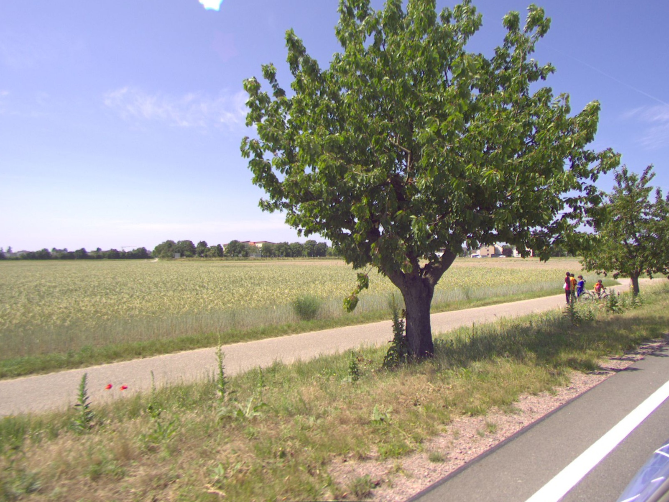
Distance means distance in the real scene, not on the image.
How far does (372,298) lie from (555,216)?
33.0ft

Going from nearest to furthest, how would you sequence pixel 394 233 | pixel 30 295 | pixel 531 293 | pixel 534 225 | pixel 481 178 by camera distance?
pixel 481 178
pixel 394 233
pixel 534 225
pixel 30 295
pixel 531 293

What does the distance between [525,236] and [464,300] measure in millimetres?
13401

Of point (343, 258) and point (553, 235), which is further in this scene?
point (553, 235)

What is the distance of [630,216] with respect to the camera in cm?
1728

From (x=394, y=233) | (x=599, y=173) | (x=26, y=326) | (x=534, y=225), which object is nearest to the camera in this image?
(x=394, y=233)

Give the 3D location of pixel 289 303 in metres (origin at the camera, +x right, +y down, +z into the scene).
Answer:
(-1.61, 1.83, 14.90)

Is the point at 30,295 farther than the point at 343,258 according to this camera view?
Yes

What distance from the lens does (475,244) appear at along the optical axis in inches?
257

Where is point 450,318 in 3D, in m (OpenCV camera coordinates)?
(4.52, 2.55, 16.26)

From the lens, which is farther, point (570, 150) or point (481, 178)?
point (570, 150)

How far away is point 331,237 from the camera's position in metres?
7.92

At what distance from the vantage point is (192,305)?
40.5 feet

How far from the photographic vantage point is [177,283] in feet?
58.1

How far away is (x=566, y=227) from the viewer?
26.4 ft

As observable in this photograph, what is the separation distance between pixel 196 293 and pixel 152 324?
265cm

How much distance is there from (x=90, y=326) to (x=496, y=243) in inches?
389

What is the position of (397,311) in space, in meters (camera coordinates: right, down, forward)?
(1.28, 1.18, 8.49)

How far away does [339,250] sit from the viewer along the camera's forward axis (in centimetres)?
654

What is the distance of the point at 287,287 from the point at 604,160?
12.6 metres

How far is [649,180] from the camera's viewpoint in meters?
17.1

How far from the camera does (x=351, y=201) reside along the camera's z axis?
23.4 feet

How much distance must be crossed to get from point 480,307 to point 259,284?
10.4 m
